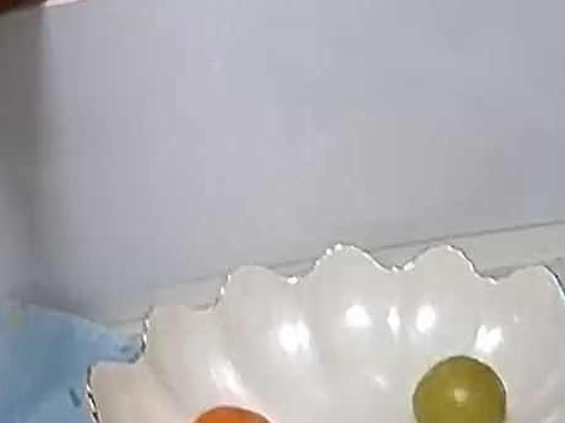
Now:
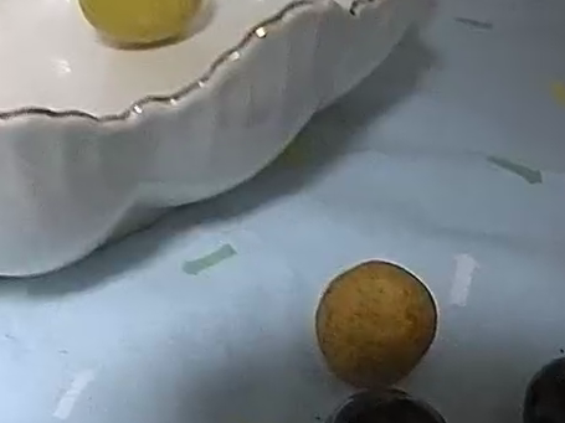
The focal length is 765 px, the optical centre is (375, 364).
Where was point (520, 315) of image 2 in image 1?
out of view
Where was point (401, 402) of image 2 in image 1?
out of view
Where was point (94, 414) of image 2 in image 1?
out of view
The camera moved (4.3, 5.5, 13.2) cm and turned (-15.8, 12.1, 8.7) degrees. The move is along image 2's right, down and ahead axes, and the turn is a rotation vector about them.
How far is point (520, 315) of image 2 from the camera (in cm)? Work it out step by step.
Match in image 1: out of view, so can't triangulate
Depth by eye ≈ 17.7 cm
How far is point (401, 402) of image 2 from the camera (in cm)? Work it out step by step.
Match in image 1: out of view, so can't triangulate
Depth by eye ≈ 13.7 cm
